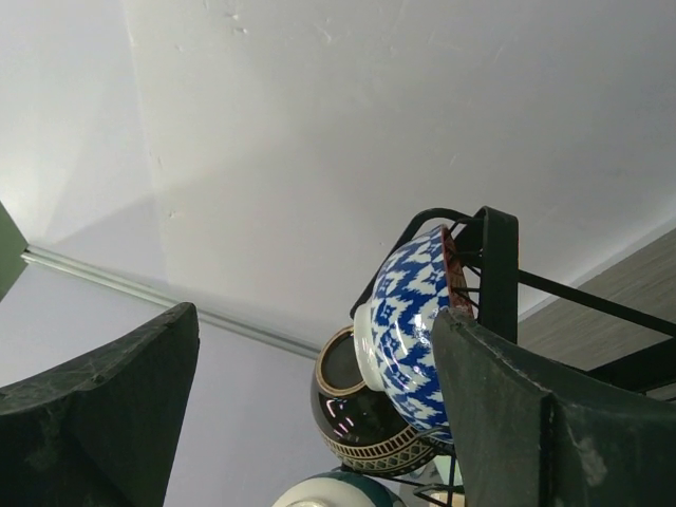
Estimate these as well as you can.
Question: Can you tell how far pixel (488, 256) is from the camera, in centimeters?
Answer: Around 22.6 cm.

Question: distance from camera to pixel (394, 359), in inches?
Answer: Roughly 8.1 in.

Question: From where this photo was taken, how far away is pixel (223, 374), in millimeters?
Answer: It's 994 mm away.

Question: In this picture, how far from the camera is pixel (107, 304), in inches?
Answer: Close to 38.6 in.

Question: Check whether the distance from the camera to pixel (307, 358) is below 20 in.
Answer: no

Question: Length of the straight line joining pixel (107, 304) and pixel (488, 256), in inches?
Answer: Just about 37.7 in.

